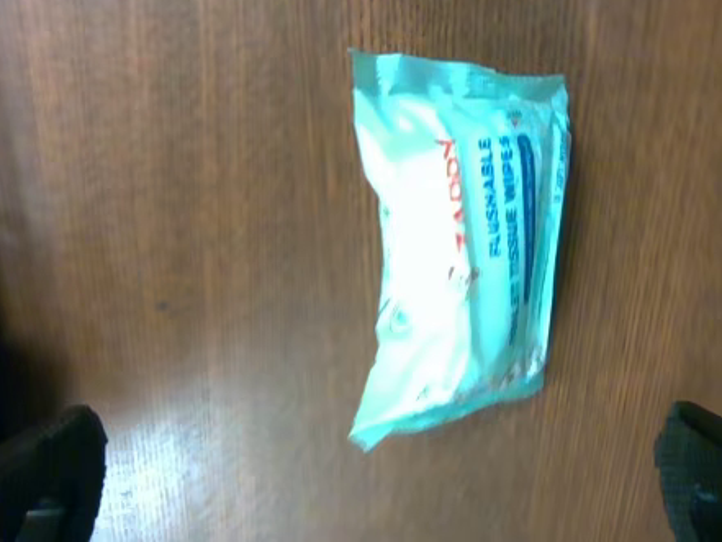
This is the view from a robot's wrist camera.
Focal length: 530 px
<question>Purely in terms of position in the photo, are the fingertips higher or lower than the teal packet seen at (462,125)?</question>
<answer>The fingertips are lower in the photo.</answer>
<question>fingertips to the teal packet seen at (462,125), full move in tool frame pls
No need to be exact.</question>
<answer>The teal packet is 18mm right, 38mm up and 78mm forward.</answer>
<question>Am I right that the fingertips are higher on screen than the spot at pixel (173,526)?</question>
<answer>Yes.</answer>
